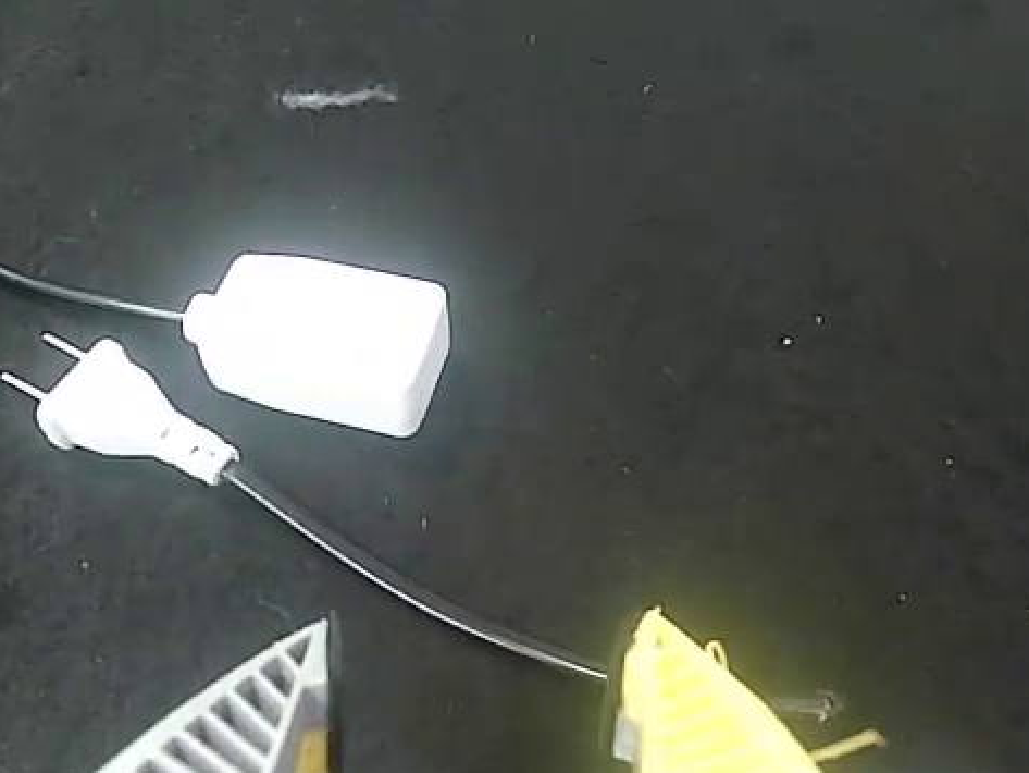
### Tell me the width of the white outlet block in the real world.
3.3 cm.

### From where the camera stands, is the loose plug or the black table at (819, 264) closer?
The loose plug.

### In this picture, how far from the camera is the white outlet block?
20.3 cm.

### Could you tell me how long the white outlet block is in the real world?
5.7 cm.

